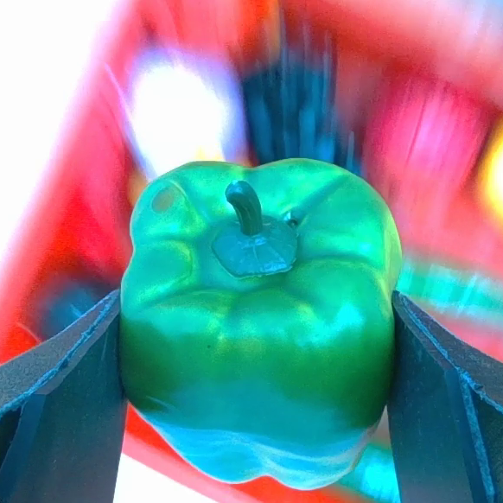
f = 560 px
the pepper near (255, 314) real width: 5.9 centimeters.
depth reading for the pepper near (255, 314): 11.4 centimeters.
